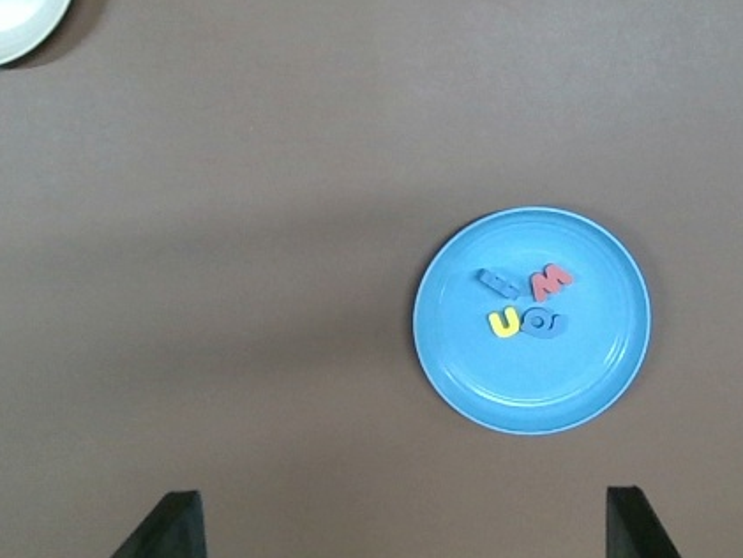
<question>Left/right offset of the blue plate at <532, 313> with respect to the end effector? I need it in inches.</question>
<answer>right 3.3 inches</answer>
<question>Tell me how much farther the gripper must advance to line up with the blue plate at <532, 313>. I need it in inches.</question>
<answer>16.5 inches</answer>
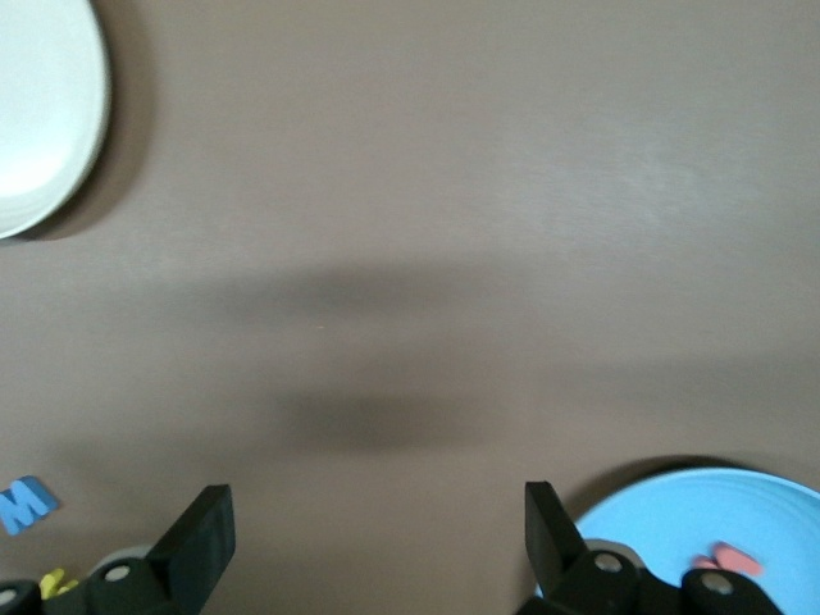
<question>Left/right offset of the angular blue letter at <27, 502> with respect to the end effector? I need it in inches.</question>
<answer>left 10.1 inches</answer>
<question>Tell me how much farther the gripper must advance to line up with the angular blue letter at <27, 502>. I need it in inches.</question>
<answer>6.8 inches</answer>
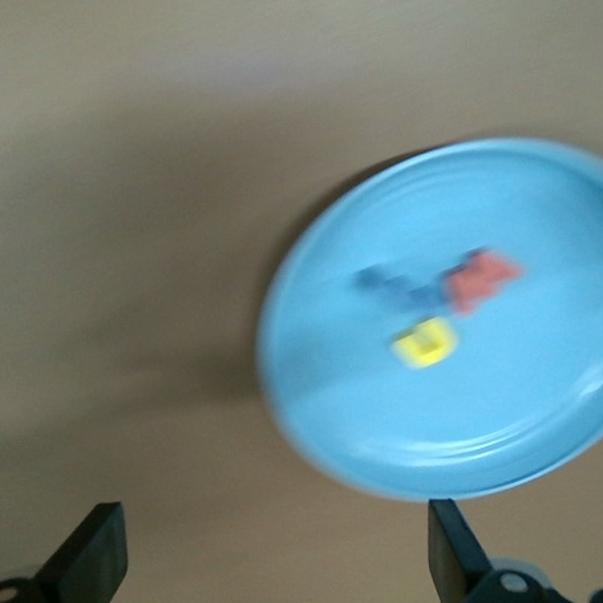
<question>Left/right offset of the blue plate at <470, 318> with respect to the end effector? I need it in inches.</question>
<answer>right 3.7 inches</answer>
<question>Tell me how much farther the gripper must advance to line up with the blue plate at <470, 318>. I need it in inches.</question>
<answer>4.2 inches</answer>
